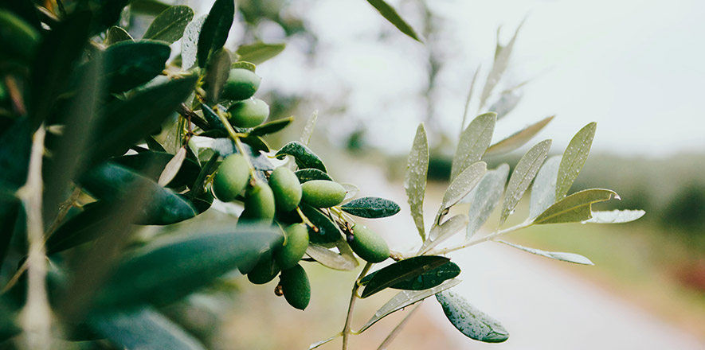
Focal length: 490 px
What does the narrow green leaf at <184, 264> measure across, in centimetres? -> Around 1.4 centimeters, I'd say.
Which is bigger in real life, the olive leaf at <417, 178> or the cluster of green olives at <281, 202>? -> The cluster of green olives is larger.
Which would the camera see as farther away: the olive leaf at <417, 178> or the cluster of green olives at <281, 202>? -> The olive leaf is deeper.
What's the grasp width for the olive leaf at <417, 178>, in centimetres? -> 1.0 centimeters
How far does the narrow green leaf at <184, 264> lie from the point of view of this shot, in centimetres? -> About 11.3 centimeters from the camera.
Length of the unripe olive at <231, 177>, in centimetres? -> Approximately 1.9 centimeters.
